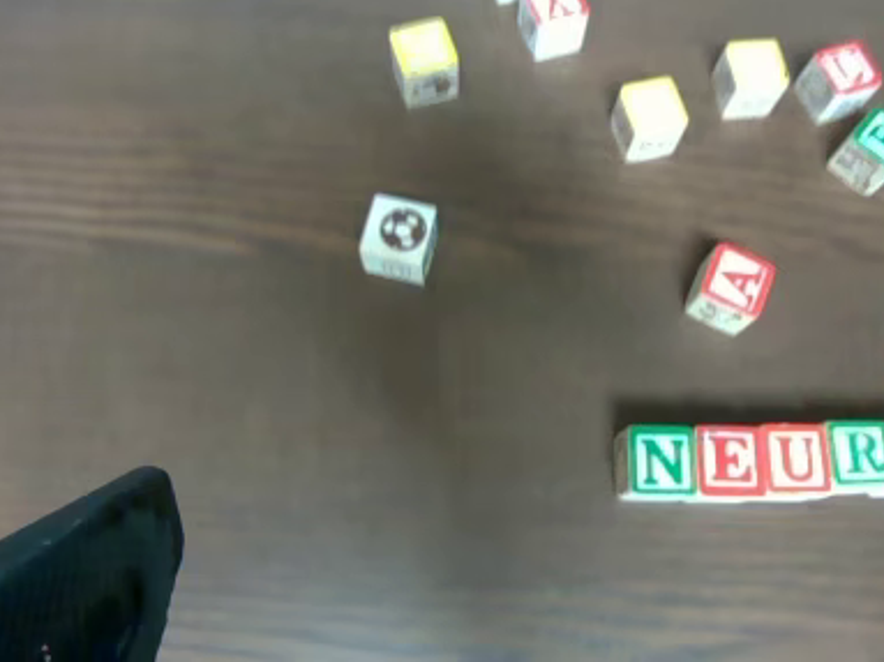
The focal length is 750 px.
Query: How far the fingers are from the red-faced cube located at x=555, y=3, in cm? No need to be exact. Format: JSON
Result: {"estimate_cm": 36}
